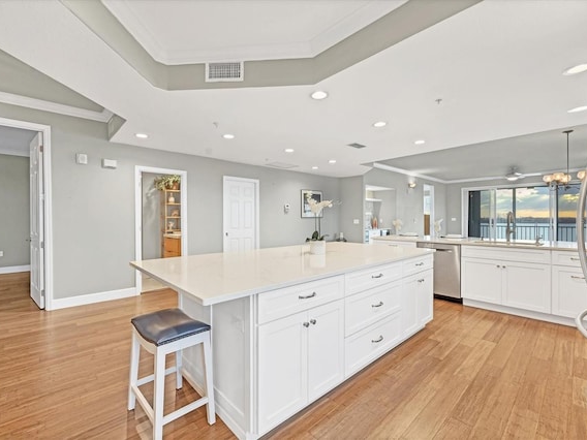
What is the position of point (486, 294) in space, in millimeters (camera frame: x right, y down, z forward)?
(2549, 994, 3776)

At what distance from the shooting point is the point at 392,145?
4.40 m

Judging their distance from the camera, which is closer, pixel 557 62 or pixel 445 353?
pixel 557 62

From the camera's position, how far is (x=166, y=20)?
191 centimetres

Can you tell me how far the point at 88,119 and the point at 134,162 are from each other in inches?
31.6

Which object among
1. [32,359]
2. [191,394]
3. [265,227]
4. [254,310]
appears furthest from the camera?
[265,227]

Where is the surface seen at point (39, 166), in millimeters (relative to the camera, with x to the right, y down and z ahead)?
(-3355, -702, 3591)

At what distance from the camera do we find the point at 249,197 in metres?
5.88

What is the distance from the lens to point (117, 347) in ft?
8.52

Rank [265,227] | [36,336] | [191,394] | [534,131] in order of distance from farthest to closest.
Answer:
[265,227]
[534,131]
[36,336]
[191,394]

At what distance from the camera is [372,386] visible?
6.72 feet

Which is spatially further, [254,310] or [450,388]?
[450,388]

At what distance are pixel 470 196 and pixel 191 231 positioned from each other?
9.58m

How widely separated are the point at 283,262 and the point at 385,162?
5.78 m

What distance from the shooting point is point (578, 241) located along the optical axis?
4.67 feet

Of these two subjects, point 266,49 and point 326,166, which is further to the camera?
point 326,166

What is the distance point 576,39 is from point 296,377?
2706mm

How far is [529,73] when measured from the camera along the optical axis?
222cm

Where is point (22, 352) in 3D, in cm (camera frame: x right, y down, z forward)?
(-246, 120, 246)

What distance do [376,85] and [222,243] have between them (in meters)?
3.96

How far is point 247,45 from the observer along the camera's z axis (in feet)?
7.25

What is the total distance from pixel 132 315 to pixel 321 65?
354cm

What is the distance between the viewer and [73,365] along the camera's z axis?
2.28 metres
